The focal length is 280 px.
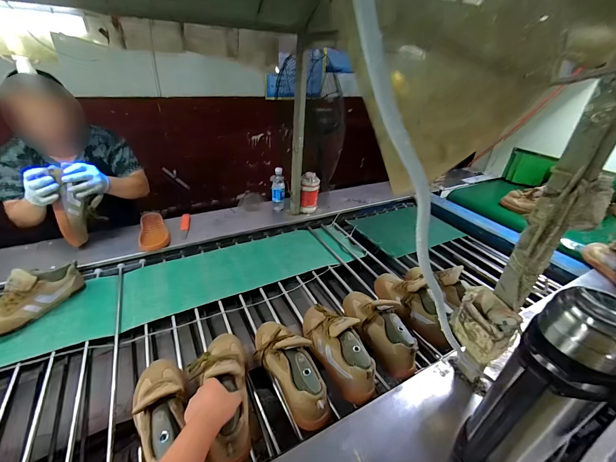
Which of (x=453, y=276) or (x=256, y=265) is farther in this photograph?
(x=256, y=265)

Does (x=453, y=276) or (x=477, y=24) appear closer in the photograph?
(x=477, y=24)

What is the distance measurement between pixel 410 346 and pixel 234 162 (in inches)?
87.63

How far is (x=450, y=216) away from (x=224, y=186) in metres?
1.864

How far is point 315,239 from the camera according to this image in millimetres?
1267

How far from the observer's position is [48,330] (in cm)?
80.2

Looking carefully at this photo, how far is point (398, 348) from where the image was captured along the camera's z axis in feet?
2.289

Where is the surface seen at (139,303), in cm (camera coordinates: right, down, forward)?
(-52.8, 22.6, 89.2)

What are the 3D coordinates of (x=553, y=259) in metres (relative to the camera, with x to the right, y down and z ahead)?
(1.023, 0.119, 1.183)

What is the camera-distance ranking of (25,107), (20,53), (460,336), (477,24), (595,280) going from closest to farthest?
(477,24), (460,336), (20,53), (25,107), (595,280)

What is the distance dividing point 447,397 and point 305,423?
0.348 meters

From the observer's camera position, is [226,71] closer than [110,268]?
No

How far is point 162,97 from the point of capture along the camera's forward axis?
6.592ft

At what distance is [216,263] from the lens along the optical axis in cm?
106.4

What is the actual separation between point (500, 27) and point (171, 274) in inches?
41.05

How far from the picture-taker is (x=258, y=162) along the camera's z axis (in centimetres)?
261.1

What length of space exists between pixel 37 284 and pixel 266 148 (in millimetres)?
2006

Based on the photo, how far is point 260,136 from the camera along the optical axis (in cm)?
249.4

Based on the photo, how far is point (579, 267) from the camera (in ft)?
3.724

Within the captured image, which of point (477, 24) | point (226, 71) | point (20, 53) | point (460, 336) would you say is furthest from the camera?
point (226, 71)

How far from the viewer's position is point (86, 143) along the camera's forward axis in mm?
1194

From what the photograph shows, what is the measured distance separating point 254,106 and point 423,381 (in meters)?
2.273

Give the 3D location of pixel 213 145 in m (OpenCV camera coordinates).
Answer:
(-0.794, -0.719, 2.382)
